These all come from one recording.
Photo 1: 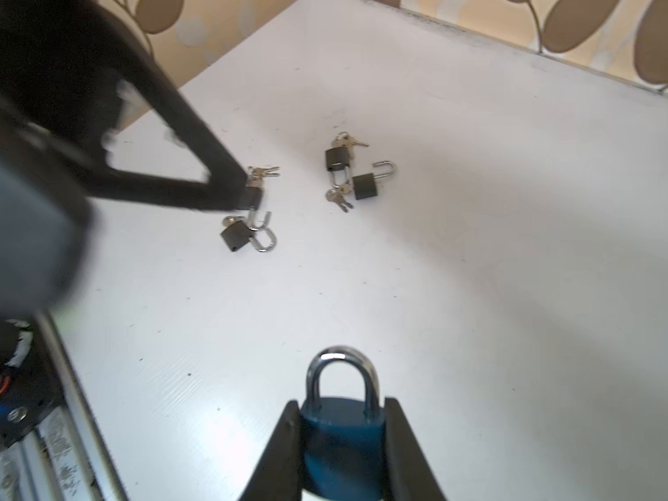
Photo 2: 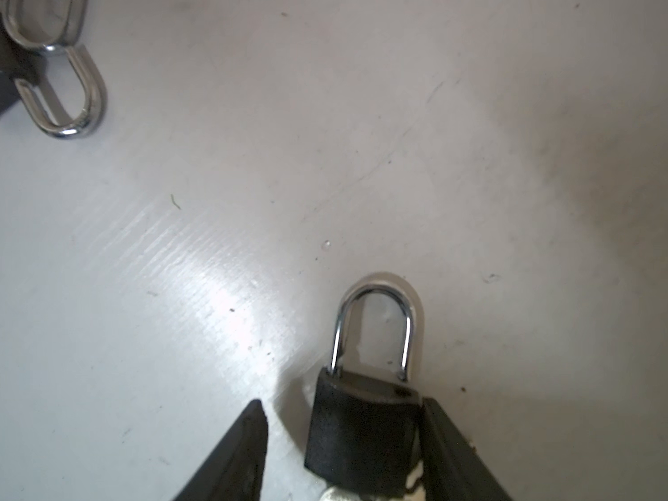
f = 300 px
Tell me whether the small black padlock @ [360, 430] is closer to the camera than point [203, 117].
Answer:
Yep.
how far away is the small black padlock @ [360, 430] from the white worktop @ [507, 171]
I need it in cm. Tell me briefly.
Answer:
About 8.8 centimeters apart.
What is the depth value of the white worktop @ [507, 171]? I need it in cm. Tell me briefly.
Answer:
Somewhere near 9.4 centimeters.
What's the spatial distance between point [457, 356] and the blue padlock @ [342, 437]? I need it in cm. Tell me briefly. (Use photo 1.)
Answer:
Somewhere around 23.3 centimeters.
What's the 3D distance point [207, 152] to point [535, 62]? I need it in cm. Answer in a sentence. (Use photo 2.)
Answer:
They're about 11.4 centimeters apart.
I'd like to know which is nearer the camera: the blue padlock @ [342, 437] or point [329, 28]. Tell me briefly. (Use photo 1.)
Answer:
The blue padlock @ [342, 437], I think.
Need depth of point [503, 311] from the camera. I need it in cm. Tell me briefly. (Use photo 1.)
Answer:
Approximately 28.9 centimeters.
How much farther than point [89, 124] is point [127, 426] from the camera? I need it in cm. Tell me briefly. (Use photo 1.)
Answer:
Roughly 19.5 centimeters farther from the camera.
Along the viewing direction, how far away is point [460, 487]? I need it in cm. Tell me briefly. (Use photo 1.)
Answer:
Looks like 23.9 centimeters.
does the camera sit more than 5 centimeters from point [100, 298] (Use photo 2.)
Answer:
Yep.
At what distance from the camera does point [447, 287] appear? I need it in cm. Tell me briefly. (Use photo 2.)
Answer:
Looks like 9.7 centimeters.
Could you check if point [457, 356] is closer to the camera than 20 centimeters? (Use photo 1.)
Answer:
Nope.
